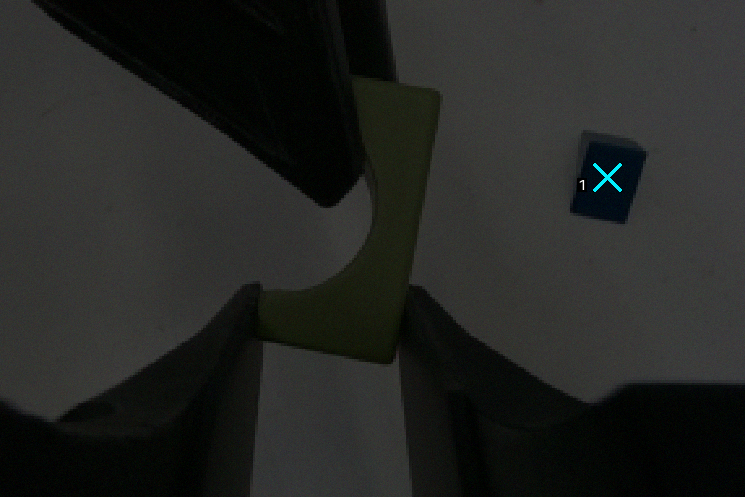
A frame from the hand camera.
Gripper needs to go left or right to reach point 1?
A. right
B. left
A
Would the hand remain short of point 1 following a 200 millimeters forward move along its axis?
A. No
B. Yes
A
